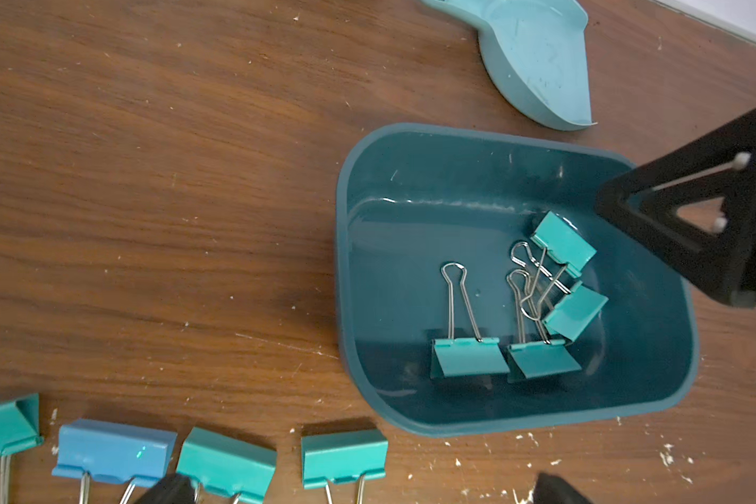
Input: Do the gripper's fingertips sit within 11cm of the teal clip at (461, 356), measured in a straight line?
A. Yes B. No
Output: B
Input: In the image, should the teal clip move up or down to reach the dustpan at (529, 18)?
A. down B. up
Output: B
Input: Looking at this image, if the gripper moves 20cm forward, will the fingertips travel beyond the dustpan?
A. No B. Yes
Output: A
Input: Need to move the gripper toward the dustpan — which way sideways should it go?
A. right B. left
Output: A
